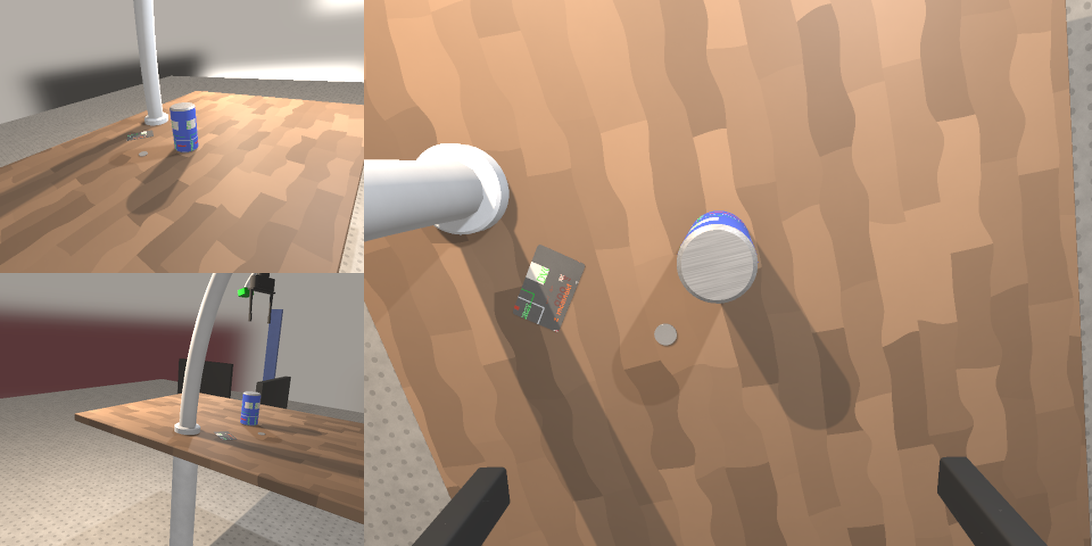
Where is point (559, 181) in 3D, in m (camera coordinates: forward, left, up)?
(0.458, 0.175, 0.095)

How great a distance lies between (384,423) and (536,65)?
4.740 ft

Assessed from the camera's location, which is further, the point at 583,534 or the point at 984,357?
the point at 583,534

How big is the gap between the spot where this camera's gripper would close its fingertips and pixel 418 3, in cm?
52.5

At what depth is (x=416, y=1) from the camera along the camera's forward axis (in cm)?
41.8

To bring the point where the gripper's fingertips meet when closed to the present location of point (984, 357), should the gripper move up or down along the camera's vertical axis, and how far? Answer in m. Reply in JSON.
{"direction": "down", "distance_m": 0.048}

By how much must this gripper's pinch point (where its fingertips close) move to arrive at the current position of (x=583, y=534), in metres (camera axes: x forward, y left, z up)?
(0.452, 0.182, -0.280)

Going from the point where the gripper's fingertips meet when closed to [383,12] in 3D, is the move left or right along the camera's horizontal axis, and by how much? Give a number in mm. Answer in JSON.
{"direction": "left", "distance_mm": 327}

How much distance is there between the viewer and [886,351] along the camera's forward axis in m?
0.504

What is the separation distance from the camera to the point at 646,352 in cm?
50.2

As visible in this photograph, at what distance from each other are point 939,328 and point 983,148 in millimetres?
197

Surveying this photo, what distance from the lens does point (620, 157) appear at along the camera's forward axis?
45.3 centimetres

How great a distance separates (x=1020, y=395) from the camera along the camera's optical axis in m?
0.518

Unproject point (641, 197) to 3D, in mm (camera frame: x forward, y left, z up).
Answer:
(462, 91, 79)

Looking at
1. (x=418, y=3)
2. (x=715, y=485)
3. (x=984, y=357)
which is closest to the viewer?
(x=418, y=3)

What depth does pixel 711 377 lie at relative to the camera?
51.0 cm

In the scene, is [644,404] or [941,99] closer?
[941,99]

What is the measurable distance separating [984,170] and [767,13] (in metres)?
0.271

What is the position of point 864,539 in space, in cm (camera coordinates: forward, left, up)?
(56.3, -17.5, -34.0)

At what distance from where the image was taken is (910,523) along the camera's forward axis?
0.558 metres

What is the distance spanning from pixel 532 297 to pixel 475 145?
0.545 ft

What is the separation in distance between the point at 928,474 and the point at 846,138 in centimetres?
41.4

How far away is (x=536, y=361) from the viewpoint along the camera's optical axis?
50.3cm

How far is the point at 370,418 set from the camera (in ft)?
4.466

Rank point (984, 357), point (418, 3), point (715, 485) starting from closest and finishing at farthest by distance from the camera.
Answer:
point (418, 3) → point (984, 357) → point (715, 485)

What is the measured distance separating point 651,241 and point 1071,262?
458 mm
